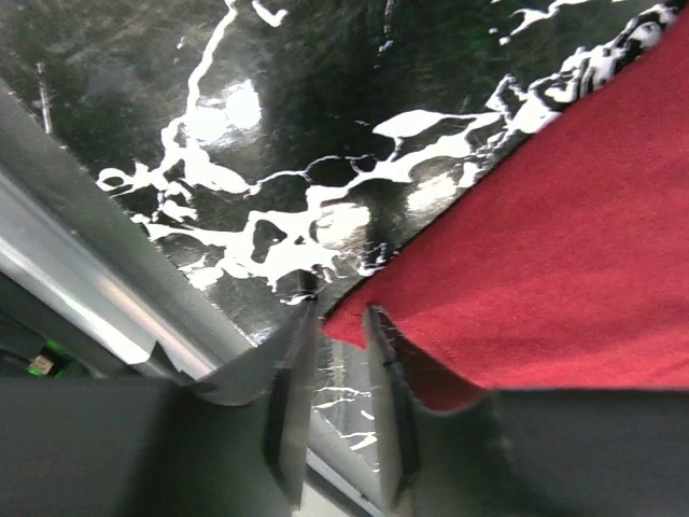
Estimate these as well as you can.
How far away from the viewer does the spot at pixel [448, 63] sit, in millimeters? 95
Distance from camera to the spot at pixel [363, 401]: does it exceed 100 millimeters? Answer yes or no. Yes.
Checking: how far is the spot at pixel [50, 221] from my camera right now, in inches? 5.6
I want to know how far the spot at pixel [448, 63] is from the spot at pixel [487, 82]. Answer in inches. 0.4
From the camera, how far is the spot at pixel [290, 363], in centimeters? 9.1
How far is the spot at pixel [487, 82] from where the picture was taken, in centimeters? 9.8
